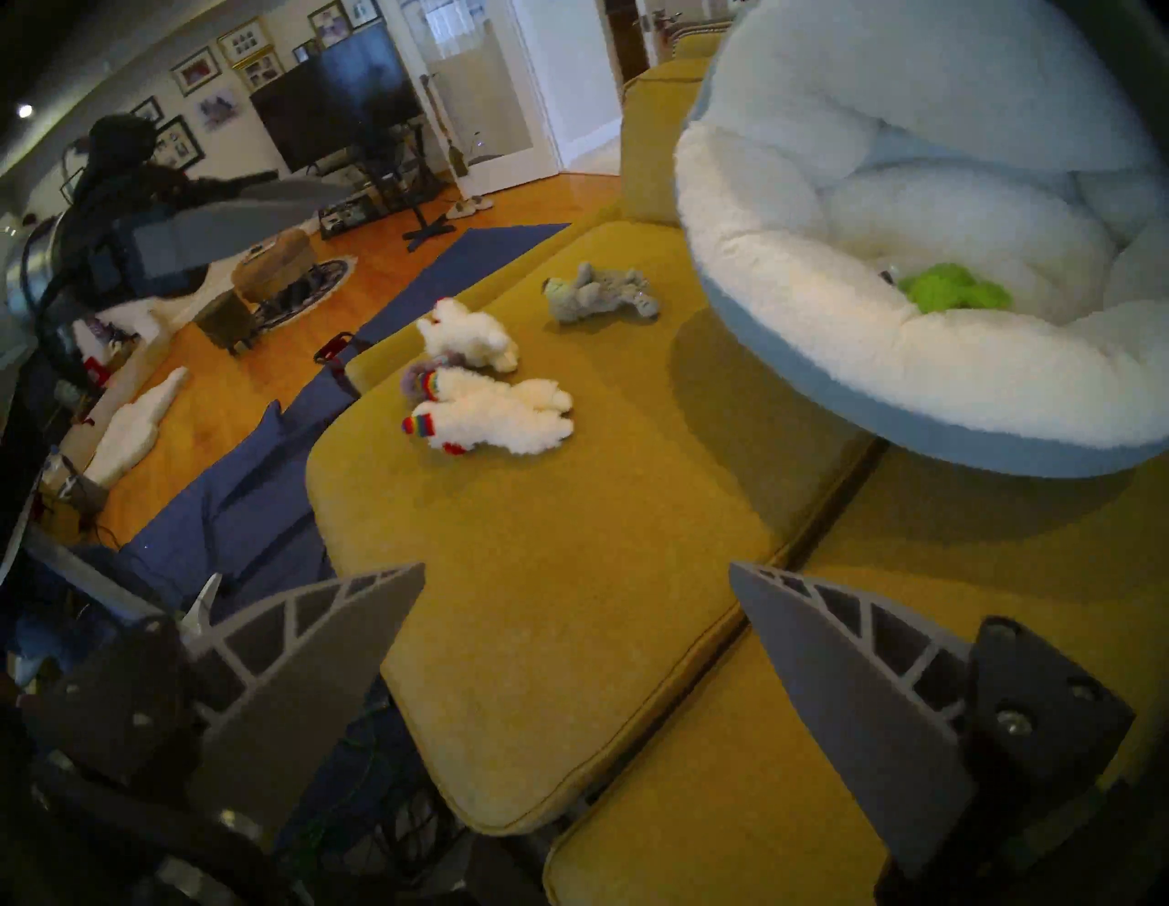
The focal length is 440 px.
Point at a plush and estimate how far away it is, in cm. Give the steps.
Pixel: (598, 291)
Edge pixels: (544, 294), (648, 288)
Size in the image = sqrt((648 - 544)^2 + (294 - 288)^2) = 104 px
Actual size ≈ 12.7 cm
Depth = focal length * actual size / size in the image = 440 * 12.7 / 104 = 53.7 cm
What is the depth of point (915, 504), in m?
0.31
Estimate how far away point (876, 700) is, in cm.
5.9
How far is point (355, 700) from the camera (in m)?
0.08
